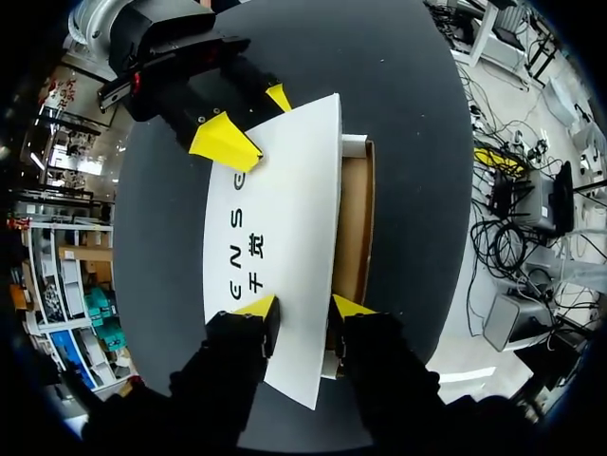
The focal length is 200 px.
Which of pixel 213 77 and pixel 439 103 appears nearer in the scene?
pixel 439 103

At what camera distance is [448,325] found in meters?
0.658

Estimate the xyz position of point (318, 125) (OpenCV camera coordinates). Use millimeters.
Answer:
(7, -51, 96)

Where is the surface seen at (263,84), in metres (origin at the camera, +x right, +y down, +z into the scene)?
(-0.030, -0.099, 0.116)

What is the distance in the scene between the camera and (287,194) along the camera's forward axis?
10.5 centimetres

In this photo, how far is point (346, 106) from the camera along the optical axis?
0.571 feet

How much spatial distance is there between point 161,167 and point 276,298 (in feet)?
1.003

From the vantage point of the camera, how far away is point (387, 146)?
0.163 m

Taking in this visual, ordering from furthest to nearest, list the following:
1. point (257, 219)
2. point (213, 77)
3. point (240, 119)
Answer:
point (213, 77)
point (240, 119)
point (257, 219)

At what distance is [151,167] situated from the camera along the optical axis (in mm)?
277

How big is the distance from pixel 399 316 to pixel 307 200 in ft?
0.459

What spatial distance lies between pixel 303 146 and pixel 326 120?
1.9 centimetres

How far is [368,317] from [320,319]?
2.4 centimetres

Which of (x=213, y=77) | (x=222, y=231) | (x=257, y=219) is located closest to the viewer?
(x=257, y=219)

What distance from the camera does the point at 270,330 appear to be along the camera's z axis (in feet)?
0.273

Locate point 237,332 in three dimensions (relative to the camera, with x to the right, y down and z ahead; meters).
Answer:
(-0.028, 0.045, 0.070)

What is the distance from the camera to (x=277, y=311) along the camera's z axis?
9.9 centimetres

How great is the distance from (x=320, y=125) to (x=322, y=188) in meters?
0.034

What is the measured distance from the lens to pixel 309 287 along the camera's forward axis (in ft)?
0.309

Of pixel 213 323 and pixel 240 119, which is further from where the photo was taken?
pixel 240 119

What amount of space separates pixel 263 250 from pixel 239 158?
55mm

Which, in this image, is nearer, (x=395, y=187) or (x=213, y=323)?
(x=213, y=323)

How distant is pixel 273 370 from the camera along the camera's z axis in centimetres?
10.4
